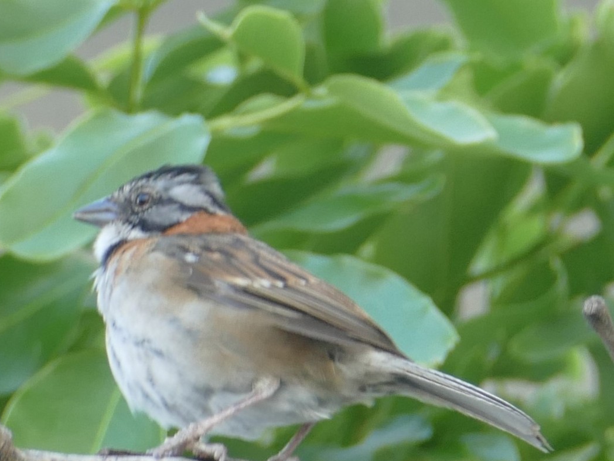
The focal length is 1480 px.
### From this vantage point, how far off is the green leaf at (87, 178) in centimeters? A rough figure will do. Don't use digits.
thirty-nine centimetres

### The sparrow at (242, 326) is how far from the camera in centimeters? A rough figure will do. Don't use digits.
thirty-eight centimetres

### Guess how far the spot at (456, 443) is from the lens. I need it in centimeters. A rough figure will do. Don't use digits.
forty-three centimetres

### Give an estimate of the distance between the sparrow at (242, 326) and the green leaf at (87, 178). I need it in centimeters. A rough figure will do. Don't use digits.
six centimetres

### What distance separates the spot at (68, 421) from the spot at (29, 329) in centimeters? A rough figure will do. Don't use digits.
four centimetres

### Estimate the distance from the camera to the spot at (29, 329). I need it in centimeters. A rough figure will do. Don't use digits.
forty-one centimetres

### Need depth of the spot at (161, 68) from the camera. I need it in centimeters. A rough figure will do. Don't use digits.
forty-four centimetres

